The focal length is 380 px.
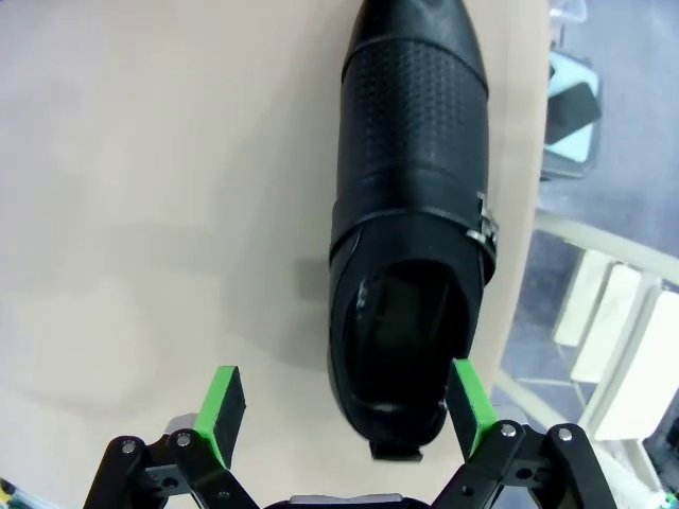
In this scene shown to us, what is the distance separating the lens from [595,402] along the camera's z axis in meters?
0.586

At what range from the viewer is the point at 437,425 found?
17.8 centimetres

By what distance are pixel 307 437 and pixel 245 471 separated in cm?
7.2

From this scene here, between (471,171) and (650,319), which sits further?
(650,319)

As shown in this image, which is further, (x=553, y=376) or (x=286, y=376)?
(x=553, y=376)

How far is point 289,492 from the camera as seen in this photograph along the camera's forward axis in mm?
303

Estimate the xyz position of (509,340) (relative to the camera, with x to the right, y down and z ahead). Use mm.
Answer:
(588, 276, 1231)

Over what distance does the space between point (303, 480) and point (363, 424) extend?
161 millimetres

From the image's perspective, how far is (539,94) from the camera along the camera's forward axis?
0.215 m

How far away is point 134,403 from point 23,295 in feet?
0.453

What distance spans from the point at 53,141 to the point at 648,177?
161.6 centimetres

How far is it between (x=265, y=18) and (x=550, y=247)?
47.37 inches

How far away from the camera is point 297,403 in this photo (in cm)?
27.5

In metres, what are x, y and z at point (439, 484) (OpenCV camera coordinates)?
(0.090, 0.200, 0.300)

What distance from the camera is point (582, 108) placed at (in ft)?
2.002

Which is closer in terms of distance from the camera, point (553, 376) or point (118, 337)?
point (118, 337)

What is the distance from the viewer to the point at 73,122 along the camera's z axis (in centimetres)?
22.0

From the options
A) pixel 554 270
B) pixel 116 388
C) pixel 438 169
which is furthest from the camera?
pixel 554 270

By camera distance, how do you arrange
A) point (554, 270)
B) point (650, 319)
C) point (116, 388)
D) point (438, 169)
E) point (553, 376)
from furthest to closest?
point (553, 376) → point (554, 270) → point (650, 319) → point (116, 388) → point (438, 169)

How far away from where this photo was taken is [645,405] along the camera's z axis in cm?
53.7

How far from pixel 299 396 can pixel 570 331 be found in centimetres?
106.4

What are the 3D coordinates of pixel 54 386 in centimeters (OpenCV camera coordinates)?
(-26.8, 11.8, 28.0)

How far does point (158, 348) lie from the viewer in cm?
26.5
